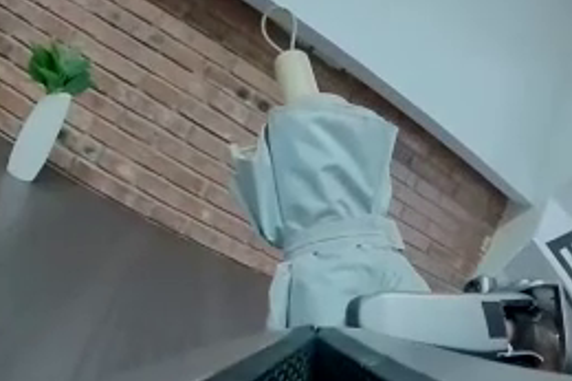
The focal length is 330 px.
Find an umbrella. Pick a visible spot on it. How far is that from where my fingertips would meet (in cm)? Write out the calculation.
Where the fingertips would meet: at (342, 322), depth ~ 11.0 cm
Umbrella: at (324, 188), depth ~ 18.2 cm
Forward = object depth - fingertip depth = 18.2 - 11.0 = 7.2 cm
Right of the fingertips ~ -0.5 cm
Down from the fingertips ~ -4.3 cm
Straight-line distance = sqrt(forward**2 + right**2 + down**2) = sqrt(7.2**2 + (-0.5)**2 + (-4.3)**2) = 8.4 cm
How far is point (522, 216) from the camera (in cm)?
126.3
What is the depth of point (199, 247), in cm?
89.1
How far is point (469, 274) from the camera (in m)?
1.301
